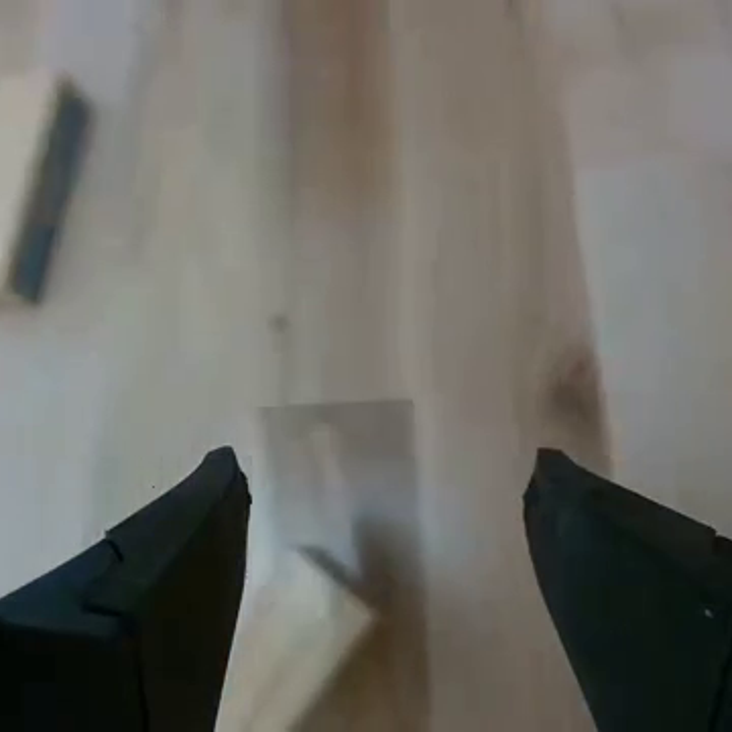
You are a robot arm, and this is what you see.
Input: Guess how far the tan block at [293, 635] is from the lens.
[a] 12.9 inches
[b] 5.3 inches
[c] 8.3 inches
[d] 20.1 inches
Output: b
Input: How do I reposition the tool tip sideways and up or down so it's aimed at the tan block at [293, 635]?
[a] left by 0.6 inches and down by 1.7 inches
[b] left by 0.6 inches and up by 1.7 inches
Output: a
